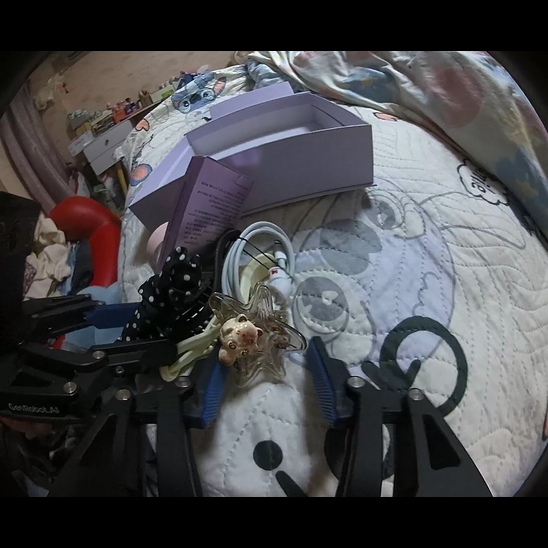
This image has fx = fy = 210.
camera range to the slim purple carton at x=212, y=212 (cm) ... 13.3
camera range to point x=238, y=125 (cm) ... 27.2
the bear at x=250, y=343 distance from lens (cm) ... 9.0
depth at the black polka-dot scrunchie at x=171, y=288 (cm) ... 10.4
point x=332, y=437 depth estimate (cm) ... 8.7
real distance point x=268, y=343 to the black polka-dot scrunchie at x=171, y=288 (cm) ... 5.9
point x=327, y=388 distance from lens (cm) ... 7.6
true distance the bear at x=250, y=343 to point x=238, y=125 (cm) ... 34.3
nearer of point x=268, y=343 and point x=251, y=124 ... point x=268, y=343
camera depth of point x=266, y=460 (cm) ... 8.6
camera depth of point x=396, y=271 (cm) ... 13.2
